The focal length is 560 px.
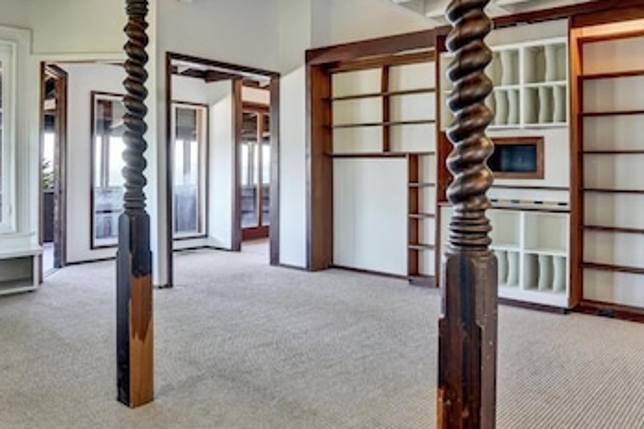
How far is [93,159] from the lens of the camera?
690cm

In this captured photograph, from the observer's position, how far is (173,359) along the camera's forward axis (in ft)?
11.4

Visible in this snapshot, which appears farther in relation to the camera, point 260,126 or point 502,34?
point 260,126

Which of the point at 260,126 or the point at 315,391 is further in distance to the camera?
the point at 260,126

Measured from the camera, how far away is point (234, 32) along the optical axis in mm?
6322

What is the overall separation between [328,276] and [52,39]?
3895 millimetres

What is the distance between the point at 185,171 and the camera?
28.2 ft

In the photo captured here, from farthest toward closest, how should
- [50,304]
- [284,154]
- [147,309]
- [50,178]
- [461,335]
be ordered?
[50,178] → [284,154] → [50,304] → [147,309] → [461,335]

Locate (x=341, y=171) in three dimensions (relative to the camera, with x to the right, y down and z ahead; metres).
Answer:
(0.19, -0.54, 7.01)

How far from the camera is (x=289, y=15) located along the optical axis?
690 centimetres

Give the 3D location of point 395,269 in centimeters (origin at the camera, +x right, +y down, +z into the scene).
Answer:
(78, 61, 663)

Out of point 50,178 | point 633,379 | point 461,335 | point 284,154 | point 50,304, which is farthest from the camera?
point 50,178

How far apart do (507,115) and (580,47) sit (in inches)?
31.9

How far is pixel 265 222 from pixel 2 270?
5.21m

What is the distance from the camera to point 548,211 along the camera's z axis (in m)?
5.20

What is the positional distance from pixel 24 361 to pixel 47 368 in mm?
226

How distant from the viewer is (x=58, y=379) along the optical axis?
119 inches

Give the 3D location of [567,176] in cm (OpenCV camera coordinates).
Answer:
(200, -32, 514)

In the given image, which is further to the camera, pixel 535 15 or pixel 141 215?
pixel 535 15

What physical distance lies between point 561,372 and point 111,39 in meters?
4.79

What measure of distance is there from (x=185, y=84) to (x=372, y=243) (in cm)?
389

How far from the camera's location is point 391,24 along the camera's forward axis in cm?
639

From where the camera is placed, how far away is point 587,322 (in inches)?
196
